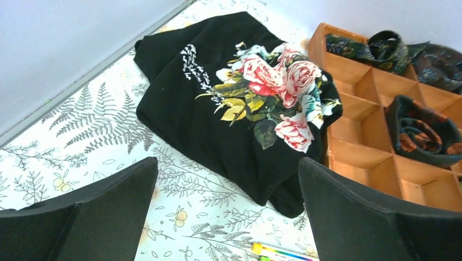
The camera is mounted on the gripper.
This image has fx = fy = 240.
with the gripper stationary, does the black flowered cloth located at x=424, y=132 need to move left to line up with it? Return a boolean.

true

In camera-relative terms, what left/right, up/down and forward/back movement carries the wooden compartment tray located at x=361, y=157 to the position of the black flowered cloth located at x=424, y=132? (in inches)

right: 3.7 in, up: 1.3 in, forward: 0.6 in

